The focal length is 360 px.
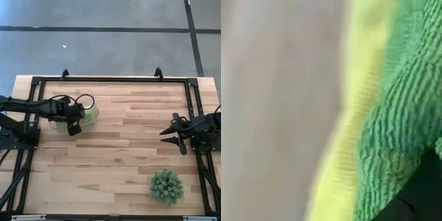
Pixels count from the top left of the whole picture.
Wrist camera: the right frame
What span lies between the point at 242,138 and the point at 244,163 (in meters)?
0.01

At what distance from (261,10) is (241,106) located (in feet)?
0.19

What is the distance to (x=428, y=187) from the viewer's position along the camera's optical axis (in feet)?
0.25

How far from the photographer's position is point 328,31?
20.3 centimetres

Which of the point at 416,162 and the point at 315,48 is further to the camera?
the point at 315,48

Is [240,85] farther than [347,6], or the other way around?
[240,85]

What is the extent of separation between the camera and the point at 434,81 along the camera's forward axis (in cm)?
9.7

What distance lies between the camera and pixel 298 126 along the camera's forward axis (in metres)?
0.21

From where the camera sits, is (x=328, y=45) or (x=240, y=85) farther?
(x=240, y=85)

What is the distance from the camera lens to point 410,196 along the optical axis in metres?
0.07

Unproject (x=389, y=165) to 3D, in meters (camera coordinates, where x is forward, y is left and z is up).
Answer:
(0.101, -0.017, -0.016)

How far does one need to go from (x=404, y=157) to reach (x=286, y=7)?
0.472 ft

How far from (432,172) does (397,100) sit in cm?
2.4

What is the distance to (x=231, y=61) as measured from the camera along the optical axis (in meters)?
0.24

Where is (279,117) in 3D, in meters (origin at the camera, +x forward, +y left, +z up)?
(0.220, 0.028, -0.004)

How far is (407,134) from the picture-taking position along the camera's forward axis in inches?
3.89

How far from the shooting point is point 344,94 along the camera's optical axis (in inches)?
7.79
